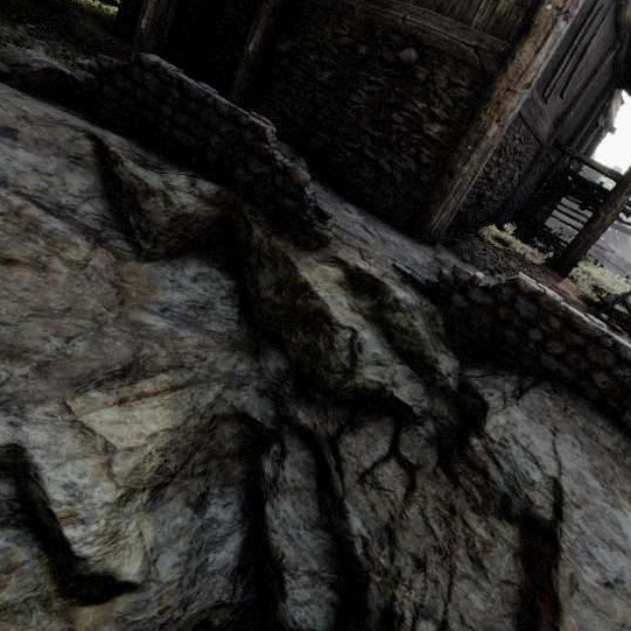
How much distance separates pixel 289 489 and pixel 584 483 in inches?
106

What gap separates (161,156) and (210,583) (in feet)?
14.1

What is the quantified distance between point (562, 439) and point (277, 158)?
396 cm

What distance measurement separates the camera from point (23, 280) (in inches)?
110

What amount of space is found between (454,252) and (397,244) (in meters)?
2.24

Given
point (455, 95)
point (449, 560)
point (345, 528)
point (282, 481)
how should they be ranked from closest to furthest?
point (449, 560)
point (345, 528)
point (282, 481)
point (455, 95)

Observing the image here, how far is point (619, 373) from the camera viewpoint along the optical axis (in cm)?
356

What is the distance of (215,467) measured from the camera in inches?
144

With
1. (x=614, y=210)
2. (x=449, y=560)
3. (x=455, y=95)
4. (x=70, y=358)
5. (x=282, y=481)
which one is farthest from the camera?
(x=614, y=210)

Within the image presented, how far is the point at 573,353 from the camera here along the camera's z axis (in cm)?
374

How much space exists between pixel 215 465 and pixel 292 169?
3.04 m

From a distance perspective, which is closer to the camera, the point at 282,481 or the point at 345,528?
the point at 345,528

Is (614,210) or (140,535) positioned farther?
(614,210)

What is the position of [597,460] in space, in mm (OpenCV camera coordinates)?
(2654, 1352, 3456)

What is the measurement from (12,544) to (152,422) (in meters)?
1.01

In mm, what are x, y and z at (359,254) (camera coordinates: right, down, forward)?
(524, -712, 4308)

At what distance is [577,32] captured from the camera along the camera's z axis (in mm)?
5910

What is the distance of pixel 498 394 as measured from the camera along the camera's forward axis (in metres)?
3.70

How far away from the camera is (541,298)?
12.3 ft

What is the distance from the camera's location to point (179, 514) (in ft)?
10.5

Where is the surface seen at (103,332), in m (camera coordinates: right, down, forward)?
(-1.68, 0.13, 3.04)

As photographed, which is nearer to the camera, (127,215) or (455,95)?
(127,215)

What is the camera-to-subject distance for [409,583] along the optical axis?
3113 mm
